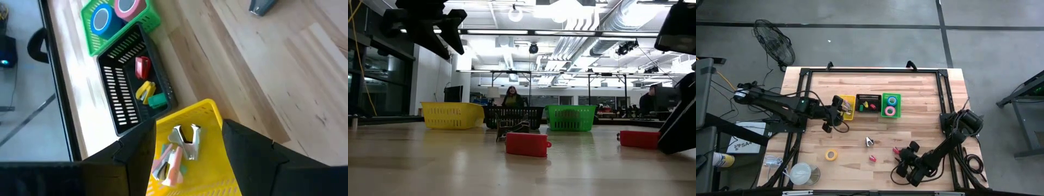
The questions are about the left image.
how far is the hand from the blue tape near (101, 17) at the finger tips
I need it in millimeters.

I estimate 314 millimeters.

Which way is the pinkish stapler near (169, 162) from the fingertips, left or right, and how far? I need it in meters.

Approximately 0.018 meters left.

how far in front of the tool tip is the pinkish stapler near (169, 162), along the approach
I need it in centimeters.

10.7 centimeters along the approach axis.

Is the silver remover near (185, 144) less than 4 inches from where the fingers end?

no

